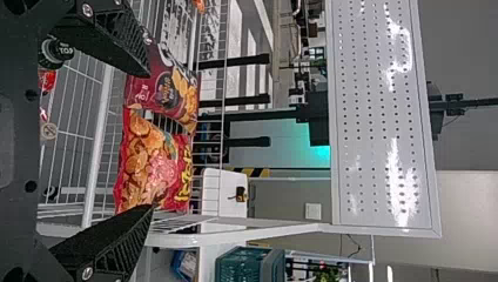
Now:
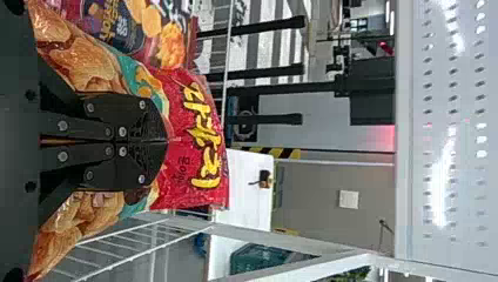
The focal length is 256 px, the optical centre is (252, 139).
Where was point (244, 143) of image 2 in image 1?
[218, 165]
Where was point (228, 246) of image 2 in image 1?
[213, 252]
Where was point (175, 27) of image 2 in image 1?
[193, 87]
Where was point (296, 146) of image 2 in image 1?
[265, 165]
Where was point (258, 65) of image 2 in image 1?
[227, 92]
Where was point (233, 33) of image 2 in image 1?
[204, 66]
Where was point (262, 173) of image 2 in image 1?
[238, 189]
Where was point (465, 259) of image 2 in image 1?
[368, 220]
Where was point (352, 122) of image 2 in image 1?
[312, 144]
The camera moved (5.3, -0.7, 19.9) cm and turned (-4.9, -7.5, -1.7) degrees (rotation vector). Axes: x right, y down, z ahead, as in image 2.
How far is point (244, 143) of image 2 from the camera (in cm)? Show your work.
Match in image 1: (218, 165)
Lens distortion: small
Corrected for the turn = (218, 165) rotated by (4.9, 7.5, 1.7) degrees = (251, 142)
Parallax in x = 251 − 244 = 7 px, too small to triangulate
Estimated depth ≈ 221.0 cm
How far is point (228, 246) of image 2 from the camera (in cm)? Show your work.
Match in image 1: (213, 252)
Lens distortion: small
Corrected for the turn = (213, 252) rotated by (4.9, 7.5, 1.7) degrees = (245, 225)
Parallax in y = 225 − 246 = -21 px
Pixels from centre = 225 − 139 = 86 px
Depth = (focal length × move down − pixels from centre × move ahead) / parallax = (256 × (-0.7) − 86 × 19.9) / (-21) = (-179.2 − 1711.4) / (-21) = -1890.6 / (-21) = 90.0 cm
